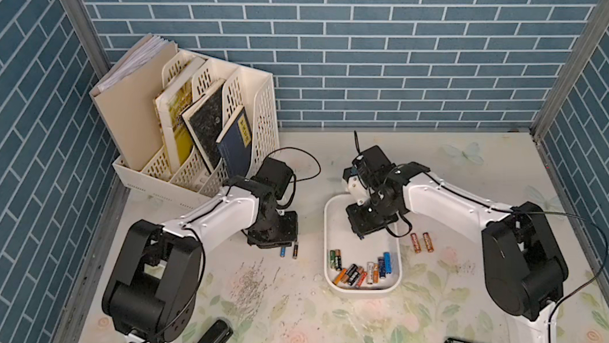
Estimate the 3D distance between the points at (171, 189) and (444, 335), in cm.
68.4
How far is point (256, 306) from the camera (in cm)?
90.4
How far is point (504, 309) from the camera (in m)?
0.57
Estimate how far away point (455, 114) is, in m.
1.23
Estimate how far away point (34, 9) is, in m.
0.84
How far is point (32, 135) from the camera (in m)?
0.83
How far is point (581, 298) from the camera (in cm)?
92.1
